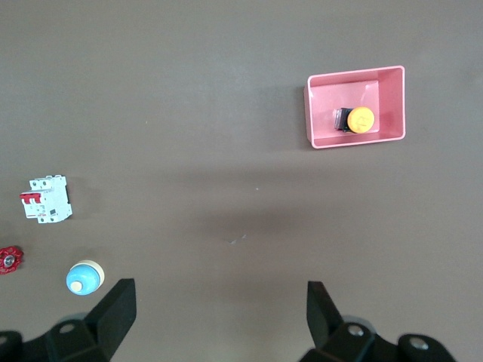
Question: Left or right of the claw is the yellow cap @ (x=361, y=116)?
Answer: Right.

Question: Along the approach direction, how far is the yellow cap @ (x=361, y=116) past the fingertips? A rough figure will do.
Answer: 279 mm.

Question: In the eye-in-hand camera, how far vertically is the yellow cap @ (x=361, y=116) from the gripper's approach line? A rough figure will do.
Answer: Up 125 mm.

